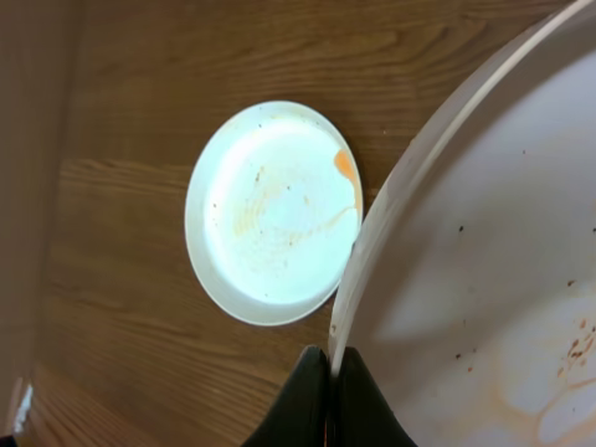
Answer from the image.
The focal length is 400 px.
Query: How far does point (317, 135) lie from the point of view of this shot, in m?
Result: I'd say 0.33 m.
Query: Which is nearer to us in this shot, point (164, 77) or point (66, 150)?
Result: Point (164, 77) is closer to the camera.
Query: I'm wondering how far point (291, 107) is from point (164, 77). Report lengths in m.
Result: approx 0.20 m
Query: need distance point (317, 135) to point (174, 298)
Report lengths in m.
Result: 0.23 m
